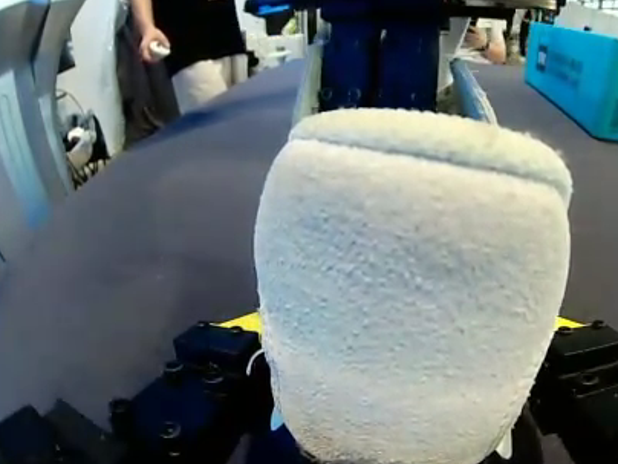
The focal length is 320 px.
Q1. Depth of pixel (x=545, y=106) minus depth of pixel (x=340, y=57)? I need it in centimeters.
A1. 27cm.

Q2. Seen from the camera, which is farther off, pixel (x=198, y=340) or pixel (x=611, y=172)?
A2. Pixel (x=611, y=172).

Q3. Which one is more in the foreground, pixel (x=328, y=147) or pixel (x=499, y=31)?
A3. Pixel (x=328, y=147).

Q4. Looking at this photo, what's the depth of pixel (x=328, y=250)? I need it in centimeters.
A4. 5cm.

